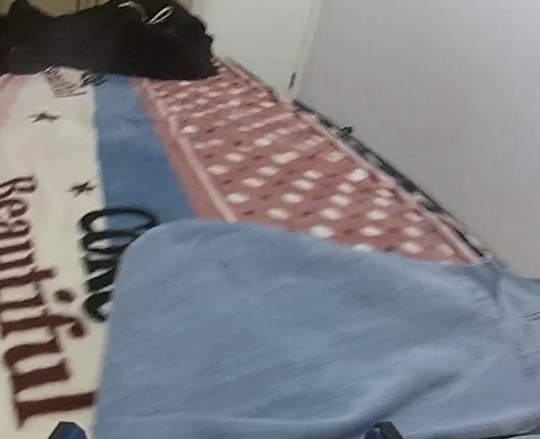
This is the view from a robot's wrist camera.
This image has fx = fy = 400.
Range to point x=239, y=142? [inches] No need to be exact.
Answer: 21 in
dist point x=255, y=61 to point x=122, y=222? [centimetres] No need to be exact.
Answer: 265 cm
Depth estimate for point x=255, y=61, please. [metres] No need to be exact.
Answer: 2.71 m
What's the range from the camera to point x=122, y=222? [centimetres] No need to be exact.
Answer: 32 cm
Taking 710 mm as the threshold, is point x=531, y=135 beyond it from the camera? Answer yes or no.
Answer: Yes
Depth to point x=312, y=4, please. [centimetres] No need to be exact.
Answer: 262 cm
